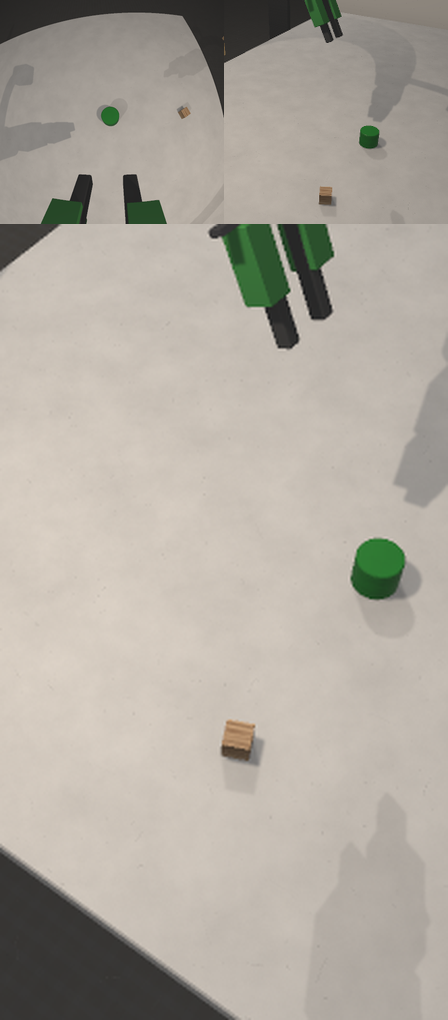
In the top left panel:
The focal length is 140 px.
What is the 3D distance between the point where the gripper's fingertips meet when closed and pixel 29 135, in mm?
373

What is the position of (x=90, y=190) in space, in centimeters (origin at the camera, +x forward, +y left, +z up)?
(11.0, 2.0, -7.1)

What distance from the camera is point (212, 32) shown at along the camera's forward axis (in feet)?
3.994

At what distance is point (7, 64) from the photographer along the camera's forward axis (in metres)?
0.456

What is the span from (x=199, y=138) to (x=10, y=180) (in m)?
0.662

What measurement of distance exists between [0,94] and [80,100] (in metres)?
0.366

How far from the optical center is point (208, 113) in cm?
38.4

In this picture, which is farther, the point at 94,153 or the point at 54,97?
the point at 54,97

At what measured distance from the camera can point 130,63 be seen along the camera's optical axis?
1.411 ft

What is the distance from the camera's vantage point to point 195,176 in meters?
0.339

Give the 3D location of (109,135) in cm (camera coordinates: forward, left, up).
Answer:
(38.0, 0.6, -6.5)

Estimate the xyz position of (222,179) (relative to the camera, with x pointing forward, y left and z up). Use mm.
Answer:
(327, -390, -242)

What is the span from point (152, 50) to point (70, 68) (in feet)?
0.967

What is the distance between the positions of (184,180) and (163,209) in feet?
0.363

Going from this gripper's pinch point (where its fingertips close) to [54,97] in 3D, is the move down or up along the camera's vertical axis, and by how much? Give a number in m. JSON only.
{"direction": "up", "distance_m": 0.113}

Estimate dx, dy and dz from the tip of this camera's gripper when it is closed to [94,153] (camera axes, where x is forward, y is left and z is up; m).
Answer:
(0.245, 0.046, -0.050)

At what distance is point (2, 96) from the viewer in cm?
42.2

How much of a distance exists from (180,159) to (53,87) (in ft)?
1.517

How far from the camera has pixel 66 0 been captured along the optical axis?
140.0cm

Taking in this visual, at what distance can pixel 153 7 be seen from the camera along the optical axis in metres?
1.305

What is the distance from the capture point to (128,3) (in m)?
1.322

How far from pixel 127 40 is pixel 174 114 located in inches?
12.26
